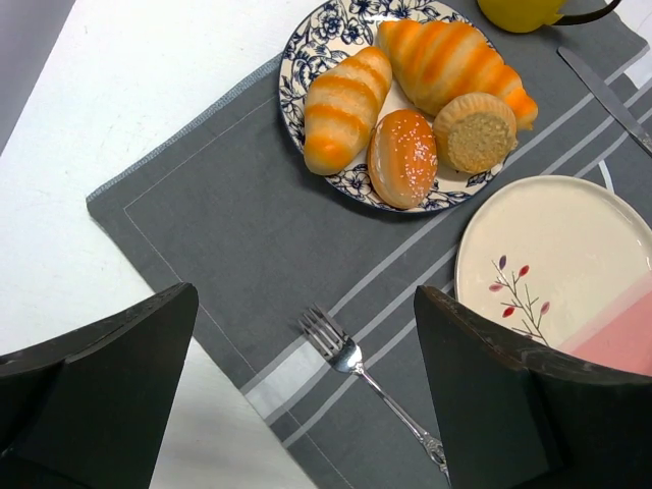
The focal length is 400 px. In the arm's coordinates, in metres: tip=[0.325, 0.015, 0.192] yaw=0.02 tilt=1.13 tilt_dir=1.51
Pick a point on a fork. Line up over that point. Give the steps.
Fork: pixel (324, 333)
Spot straight below the gripper: (276, 321)
Error right in the image ≈ 0.038 m
Error up in the image ≈ -0.010 m
Image right, in the arm's axes = (cos(yaw), sin(yaw)) = (cos(0.02), sin(0.02)) = (1.000, 0.020)
Image up, in the arm's axes = (-sin(yaw), cos(yaw)) = (-0.020, 1.000)
Move = error right × image right + error up × image up = 0.038 × (1.000, 0.020) + (-0.010) × (-0.020, 1.000) = (0.038, -0.009) m
Goal = tip + move = (0.325, 0.015) + (0.038, -0.009) = (0.363, 0.006) m
Distance to move = √(0.038² + (-0.009)²) = 0.039 m
Lined up to begin with (within 0.02 m)? 0.039 ≥ 0.02, so no
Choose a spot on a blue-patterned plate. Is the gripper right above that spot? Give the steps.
Blue-patterned plate: pixel (342, 25)
Spot straight below the gripper: (276, 321)
Error right in the image ≈ 0.050 m
Error up in the image ≈ 0.262 m
Image right, in the arm's axes = (cos(yaw), sin(yaw)) = (cos(0.02), sin(0.02)) = (1.000, 0.020)
Image up, in the arm's axes = (-sin(yaw), cos(yaw)) = (-0.020, 1.000)
Move = error right × image right + error up × image up = 0.050 × (1.000, 0.020) + 0.262 × (-0.020, 1.000) = (0.045, 0.263) m
Goal = tip + move = (0.325, 0.015) + (0.045, 0.263) = (0.370, 0.278) m
Distance to move = √(0.045² + 0.263²) = 0.267 m
Lined up (within 0.02 m)? 0.267 ≥ 0.02, so no
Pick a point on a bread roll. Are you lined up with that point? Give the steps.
Bread roll: pixel (401, 157)
Spot straight below the gripper: (276, 321)
Error right in the image ≈ 0.087 m
Error up in the image ≈ 0.119 m
Image right, in the arm's axes = (cos(yaw), sin(yaw)) = (cos(0.02), sin(0.02)) = (1.000, 0.020)
Image up, in the arm's axes = (-sin(yaw), cos(yaw)) = (-0.020, 1.000)
Move = error right × image right + error up × image up = 0.087 × (1.000, 0.020) + 0.119 × (-0.020, 1.000) = (0.085, 0.121) m
Goal = tip + move = (0.325, 0.015) + (0.085, 0.121) = (0.410, 0.136) m
Distance to move = √(0.085² + 0.121²) = 0.148 m
Lined up (within 0.02 m)? 0.148 ≥ 0.02, so no
